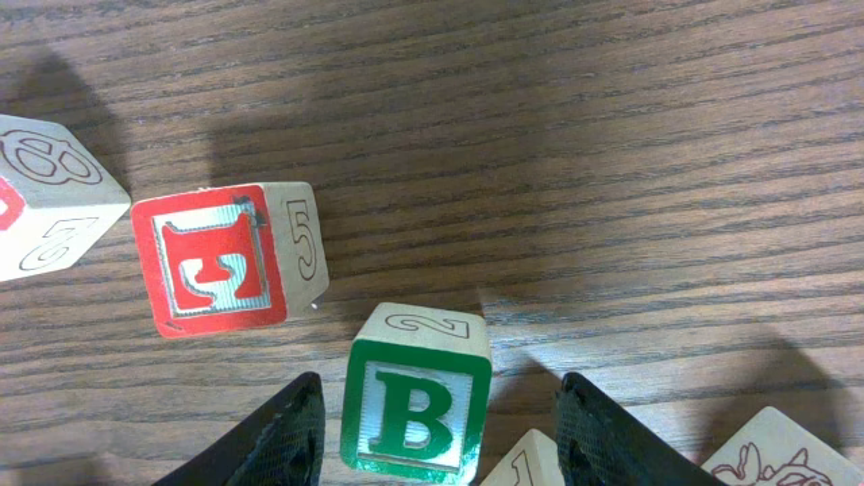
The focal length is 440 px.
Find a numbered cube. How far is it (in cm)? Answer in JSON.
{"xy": [39, 189], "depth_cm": 9.7}
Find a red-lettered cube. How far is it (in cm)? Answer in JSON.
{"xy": [216, 257], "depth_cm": 9.0}
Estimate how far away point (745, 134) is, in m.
0.11
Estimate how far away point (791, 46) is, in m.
0.11
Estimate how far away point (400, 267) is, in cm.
11.9
